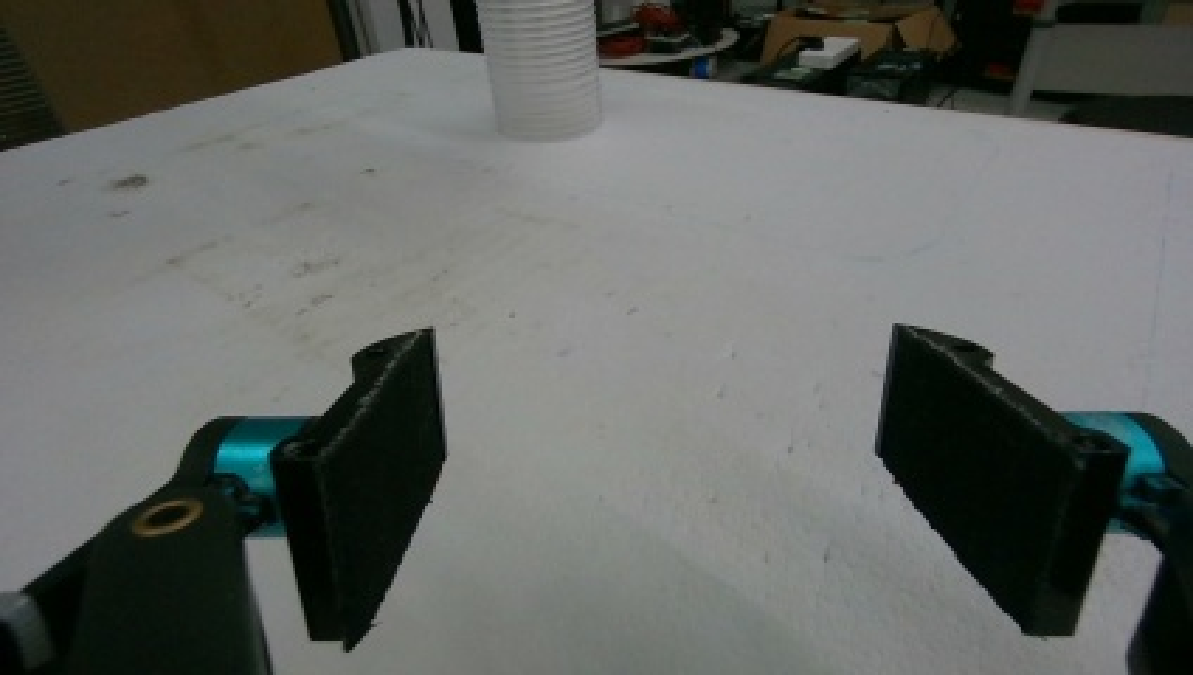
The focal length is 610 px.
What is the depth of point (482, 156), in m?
0.368
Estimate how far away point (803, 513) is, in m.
0.150
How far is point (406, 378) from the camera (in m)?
0.089
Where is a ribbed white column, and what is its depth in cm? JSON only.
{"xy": [544, 71], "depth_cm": 35.4}
